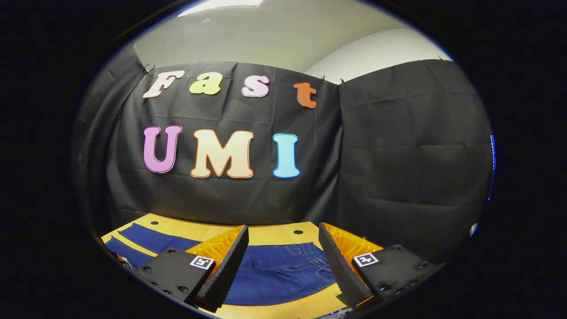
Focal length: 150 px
Find the distance between the surface at (252, 114) and the camera. (Unit: centimeters)
74.8 centimetres.
Estimate depth: the surface at (268, 242). (Unit: centimeters)
56.5 centimetres.
what depth is the surface at (204, 192) at
(Unit: centimeters)
66.3 centimetres.
Does the surface at (231, 95) appear deeper in the image than the surface at (254, 255)?
Yes.
